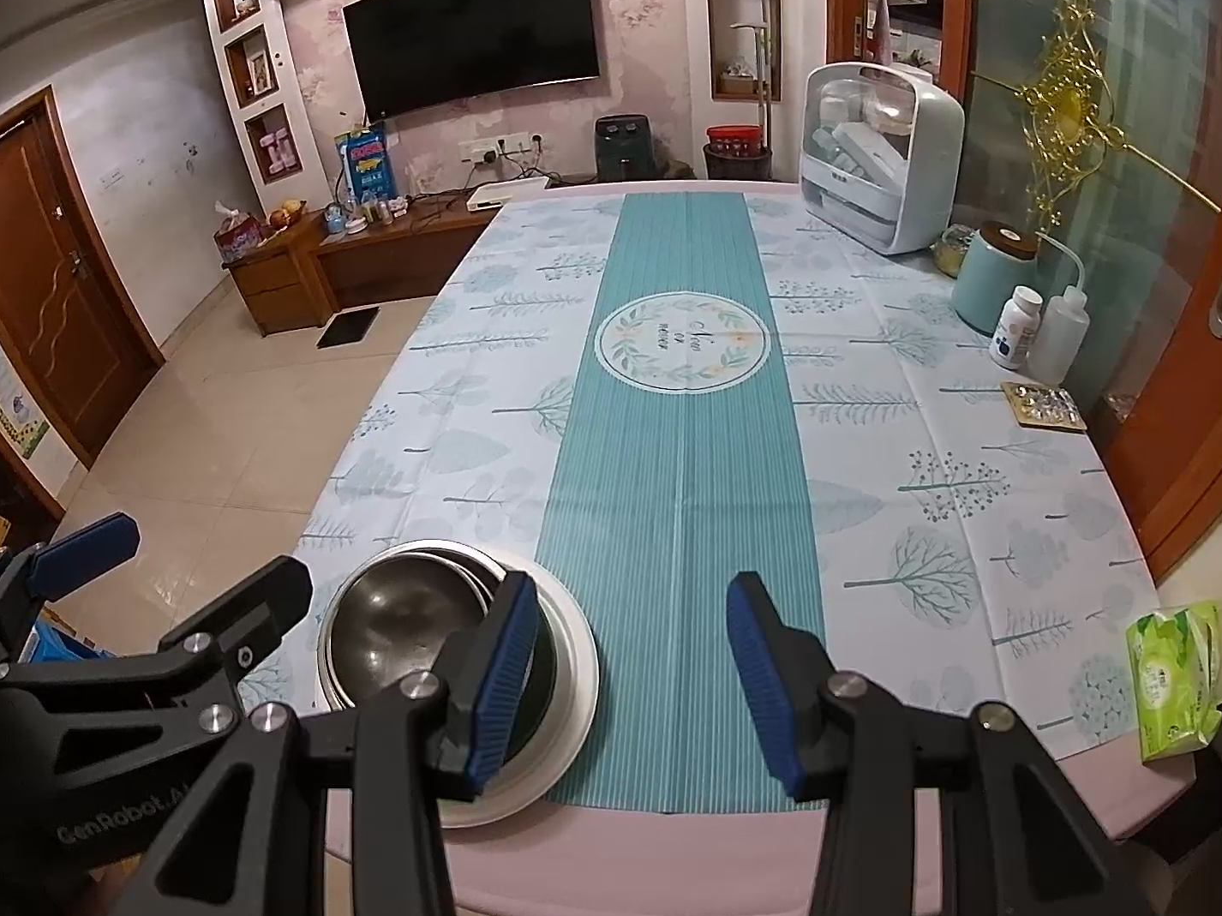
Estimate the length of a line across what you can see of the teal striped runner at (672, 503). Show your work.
True size ≈ 22.7 cm
Endpoints: (546, 511), (807, 496)
Size in pixels = √((807 − 546)² + (511 − 496)²) = 261 px
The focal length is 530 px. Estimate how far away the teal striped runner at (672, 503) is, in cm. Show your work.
Distance from the camera = focal length × true size / size in pixels = 530 × 22.7 / 261 = 46.1 cm
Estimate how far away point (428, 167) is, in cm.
207.0
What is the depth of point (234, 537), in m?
1.352
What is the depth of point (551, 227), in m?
0.857
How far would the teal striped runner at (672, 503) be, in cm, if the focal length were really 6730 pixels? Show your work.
Distance from the camera = focal length × true size / size in pixels = 6730 × 22.7 / 261 = 585.3 cm
